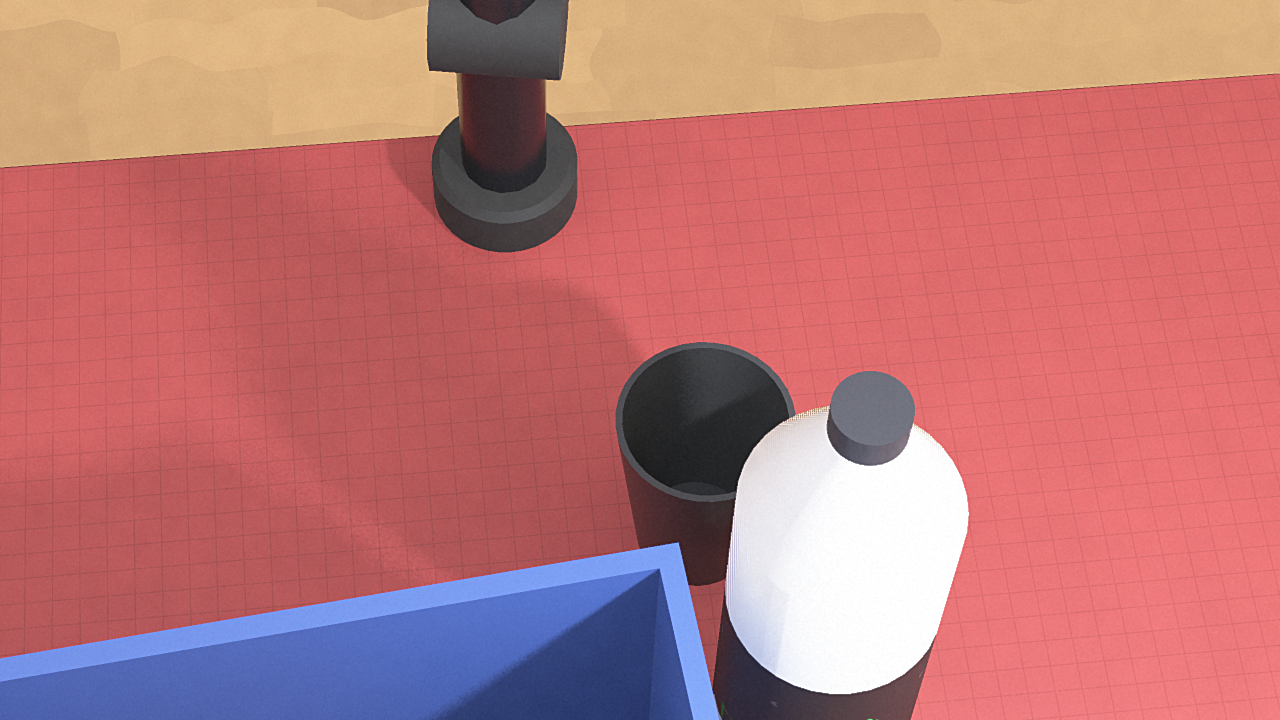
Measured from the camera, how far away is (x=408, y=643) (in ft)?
3.349

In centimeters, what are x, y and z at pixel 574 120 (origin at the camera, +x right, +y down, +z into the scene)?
(-5.7, -20.8, 232.0)

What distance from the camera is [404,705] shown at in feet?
3.520

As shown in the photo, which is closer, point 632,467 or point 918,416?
point 632,467

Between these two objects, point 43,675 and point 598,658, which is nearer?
point 43,675

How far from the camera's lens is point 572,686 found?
109.1 centimetres

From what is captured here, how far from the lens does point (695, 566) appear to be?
1.219 m

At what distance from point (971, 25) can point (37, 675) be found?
1.550m

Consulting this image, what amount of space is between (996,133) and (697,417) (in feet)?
0.858

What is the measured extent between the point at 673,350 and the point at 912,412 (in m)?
0.254

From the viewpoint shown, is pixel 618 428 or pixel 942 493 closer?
pixel 942 493

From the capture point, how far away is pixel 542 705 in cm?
110.2

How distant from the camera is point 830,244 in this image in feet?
4.393

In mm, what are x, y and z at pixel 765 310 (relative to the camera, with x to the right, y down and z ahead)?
(62, -24, 1319)

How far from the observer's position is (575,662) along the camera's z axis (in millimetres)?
1069

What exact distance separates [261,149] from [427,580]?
0.846ft

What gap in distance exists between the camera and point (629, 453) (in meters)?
1.152

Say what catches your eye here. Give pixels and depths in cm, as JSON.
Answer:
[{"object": "cup", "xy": [694, 446], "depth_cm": 124.2}]
